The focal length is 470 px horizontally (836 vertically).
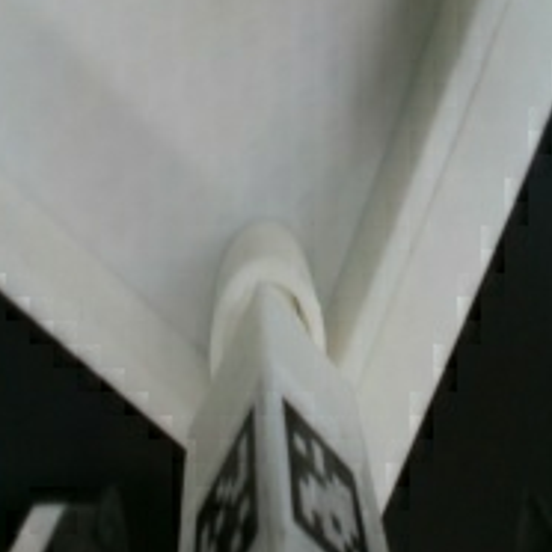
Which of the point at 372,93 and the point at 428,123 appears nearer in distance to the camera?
the point at 428,123

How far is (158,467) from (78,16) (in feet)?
0.285

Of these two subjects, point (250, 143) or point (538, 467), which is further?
point (538, 467)

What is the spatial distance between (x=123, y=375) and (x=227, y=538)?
0.058 metres

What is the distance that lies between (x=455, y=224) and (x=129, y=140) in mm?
99

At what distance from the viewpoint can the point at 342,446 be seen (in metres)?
0.103

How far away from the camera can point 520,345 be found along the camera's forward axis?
16.9 centimetres

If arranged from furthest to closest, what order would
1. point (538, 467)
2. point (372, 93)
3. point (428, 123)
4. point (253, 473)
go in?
point (538, 467), point (372, 93), point (428, 123), point (253, 473)

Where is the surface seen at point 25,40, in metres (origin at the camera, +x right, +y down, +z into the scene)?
(-0.074, -0.039, 0.142)

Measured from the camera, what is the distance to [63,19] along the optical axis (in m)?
0.142

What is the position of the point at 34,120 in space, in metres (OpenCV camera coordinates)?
(-0.073, -0.026, 0.146)

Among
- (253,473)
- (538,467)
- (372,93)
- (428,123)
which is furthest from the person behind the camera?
(538,467)

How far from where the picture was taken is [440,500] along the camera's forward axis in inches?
6.99

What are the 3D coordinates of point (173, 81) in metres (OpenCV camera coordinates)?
(-0.031, -0.034, 0.146)

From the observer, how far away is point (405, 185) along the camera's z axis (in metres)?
0.132

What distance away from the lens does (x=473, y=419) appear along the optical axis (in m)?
0.173

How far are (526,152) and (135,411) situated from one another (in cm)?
13.1

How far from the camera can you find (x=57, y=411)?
0.532 feet

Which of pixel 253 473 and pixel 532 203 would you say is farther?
pixel 532 203

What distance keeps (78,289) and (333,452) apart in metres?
0.080

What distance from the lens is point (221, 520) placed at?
90 mm

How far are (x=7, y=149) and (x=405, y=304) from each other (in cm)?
12.2

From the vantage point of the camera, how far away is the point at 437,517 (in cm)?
17.9
